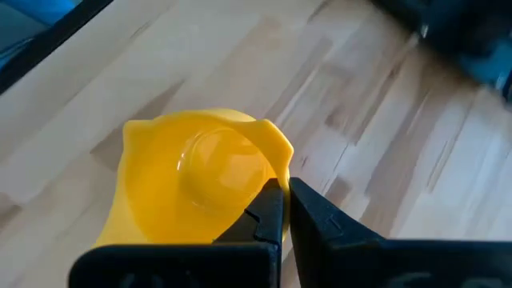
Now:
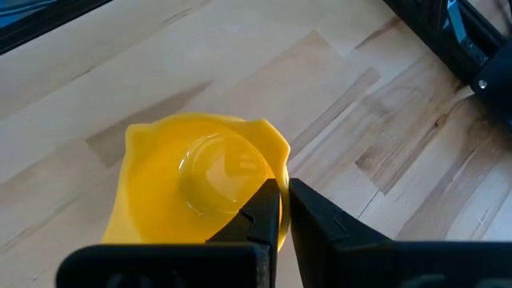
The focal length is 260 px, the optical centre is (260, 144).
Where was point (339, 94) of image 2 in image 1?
[299, 66]
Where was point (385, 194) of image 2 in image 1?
[355, 144]
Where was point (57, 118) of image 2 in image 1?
[62, 137]
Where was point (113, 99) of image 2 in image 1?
[105, 112]
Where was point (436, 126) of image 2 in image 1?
[391, 75]
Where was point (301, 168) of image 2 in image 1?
hidden
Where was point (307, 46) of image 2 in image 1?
[263, 29]
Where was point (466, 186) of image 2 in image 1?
[425, 122]
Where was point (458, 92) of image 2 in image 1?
[408, 40]
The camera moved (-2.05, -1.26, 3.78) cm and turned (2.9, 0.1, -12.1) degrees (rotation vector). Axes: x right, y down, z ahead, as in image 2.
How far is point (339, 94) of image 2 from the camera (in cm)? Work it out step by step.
Same point in image 1: (299, 66)
Lens distortion: small
Without the rotation = (299, 66) rotated by (-2.9, -0.1, 12.1) degrees = (312, 90)
Shift in x = 312 − 339 = -27 px
Pixels from centre = 312 − 260 = 52 px
Depth = (focal length × move right − pixels from centre × move ahead) / shift = (260 × (-2.05) − 52 × 3.78) / (-27) = (-533 − 196.56) / (-27) = -729.56 / (-27) = 27.0 cm
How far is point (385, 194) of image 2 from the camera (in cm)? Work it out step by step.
Same point in image 1: (355, 144)
Lens distortion: small
Without the rotation = (355, 144) rotated by (-2.9, -0.1, 12.1) degrees = (351, 177)
Shift in x = 351 − 385 = -34 px
Pixels from centre = 351 − 260 = 91 px
Depth = (focal length × move right − pixels from centre × move ahead) / shift = (260 × (-2.05) − 91 × 3.78) / (-34) = (-533 − 343.98) / (-34) = -876.98 / (-34) = 25.8 cm
